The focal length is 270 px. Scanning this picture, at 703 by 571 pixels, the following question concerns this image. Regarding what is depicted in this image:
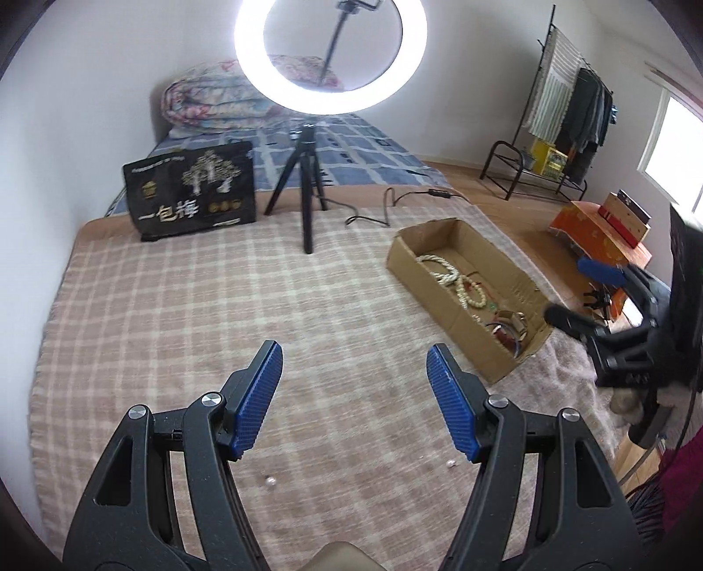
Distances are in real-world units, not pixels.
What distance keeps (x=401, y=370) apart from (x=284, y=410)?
0.469 ft

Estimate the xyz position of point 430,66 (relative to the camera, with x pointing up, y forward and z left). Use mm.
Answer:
(1378, 1327, -513)

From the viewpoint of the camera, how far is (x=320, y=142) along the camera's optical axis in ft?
2.925

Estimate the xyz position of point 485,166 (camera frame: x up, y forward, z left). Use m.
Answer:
(0.867, 1.817, -1.047)

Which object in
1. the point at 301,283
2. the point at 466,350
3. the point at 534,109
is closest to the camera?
the point at 466,350

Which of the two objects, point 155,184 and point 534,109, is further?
point 534,109

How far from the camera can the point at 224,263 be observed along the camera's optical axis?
381mm

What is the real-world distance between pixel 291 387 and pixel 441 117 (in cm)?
200.4

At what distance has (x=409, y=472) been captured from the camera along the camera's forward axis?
8.68 inches

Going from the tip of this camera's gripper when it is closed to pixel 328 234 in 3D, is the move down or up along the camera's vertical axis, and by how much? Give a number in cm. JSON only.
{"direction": "up", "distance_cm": 10.9}

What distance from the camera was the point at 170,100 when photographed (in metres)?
0.672

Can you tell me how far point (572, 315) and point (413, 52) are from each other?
0.381 m

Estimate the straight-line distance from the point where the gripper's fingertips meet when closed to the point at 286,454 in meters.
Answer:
0.176

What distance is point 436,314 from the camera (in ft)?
1.189

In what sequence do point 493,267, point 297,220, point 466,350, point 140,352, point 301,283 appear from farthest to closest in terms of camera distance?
point 297,220 → point 493,267 → point 301,283 → point 466,350 → point 140,352

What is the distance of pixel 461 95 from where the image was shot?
152.9 centimetres

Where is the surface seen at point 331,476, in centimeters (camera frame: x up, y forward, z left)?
(-19.3, 21.0, 2.0)

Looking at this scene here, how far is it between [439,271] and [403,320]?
0.126 meters

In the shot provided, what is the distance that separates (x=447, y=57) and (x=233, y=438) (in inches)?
81.24

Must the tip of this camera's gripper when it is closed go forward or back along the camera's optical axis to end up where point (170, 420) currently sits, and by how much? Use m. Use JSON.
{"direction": "back", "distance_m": 0.066}

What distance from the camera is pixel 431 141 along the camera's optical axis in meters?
1.781

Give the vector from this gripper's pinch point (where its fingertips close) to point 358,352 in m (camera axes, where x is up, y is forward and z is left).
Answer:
(-0.056, 0.186, -0.008)

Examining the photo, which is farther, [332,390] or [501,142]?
[501,142]

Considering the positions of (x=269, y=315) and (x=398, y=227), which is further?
(x=398, y=227)

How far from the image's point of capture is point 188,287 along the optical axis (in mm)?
335

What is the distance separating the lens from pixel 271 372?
0.102m

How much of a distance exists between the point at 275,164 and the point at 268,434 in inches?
27.02
